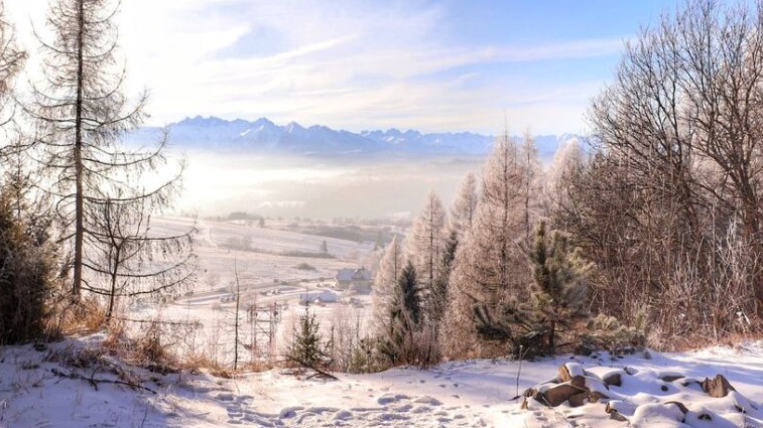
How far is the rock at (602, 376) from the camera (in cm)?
537.5
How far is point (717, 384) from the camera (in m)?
4.879
